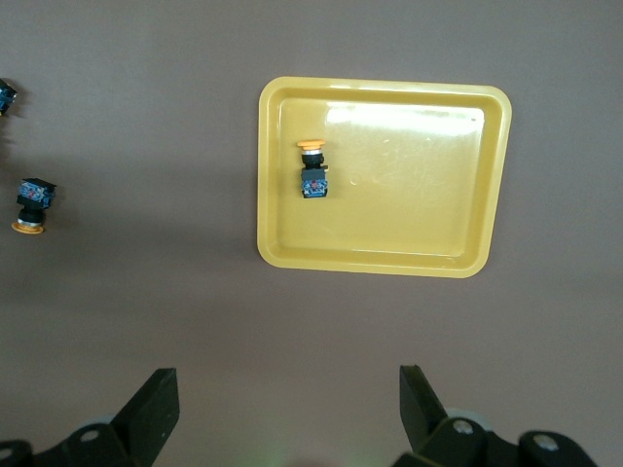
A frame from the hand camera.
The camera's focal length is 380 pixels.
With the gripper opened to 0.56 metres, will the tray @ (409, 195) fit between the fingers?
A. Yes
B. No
A.
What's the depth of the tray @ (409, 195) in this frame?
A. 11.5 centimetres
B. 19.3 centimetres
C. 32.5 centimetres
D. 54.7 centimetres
D.
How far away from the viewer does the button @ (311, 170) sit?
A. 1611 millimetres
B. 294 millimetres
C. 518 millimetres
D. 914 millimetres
C.
